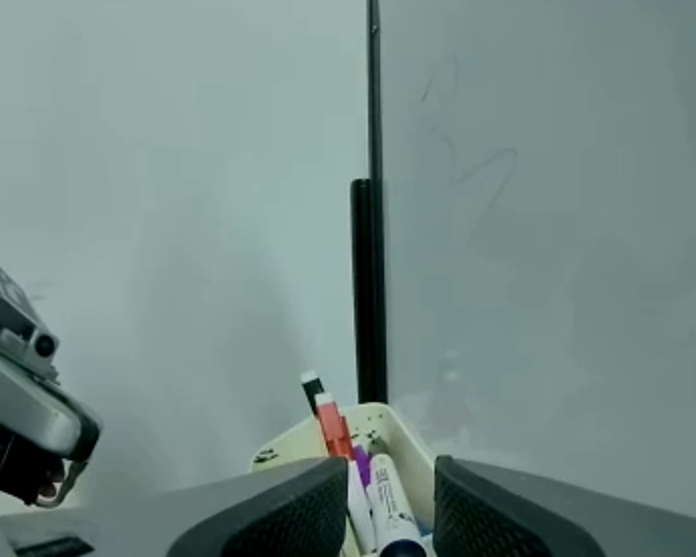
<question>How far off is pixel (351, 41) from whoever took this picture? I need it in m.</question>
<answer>0.488 m.</answer>
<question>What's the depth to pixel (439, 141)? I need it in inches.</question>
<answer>4.9 in.</answer>
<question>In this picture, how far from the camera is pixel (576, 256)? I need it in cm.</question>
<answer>5.9 cm.</answer>
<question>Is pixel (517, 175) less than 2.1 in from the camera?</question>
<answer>No.</answer>
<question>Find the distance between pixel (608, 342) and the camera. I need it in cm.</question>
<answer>5.0 cm.</answer>
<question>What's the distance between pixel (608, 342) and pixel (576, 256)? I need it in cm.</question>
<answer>2.1 cm.</answer>
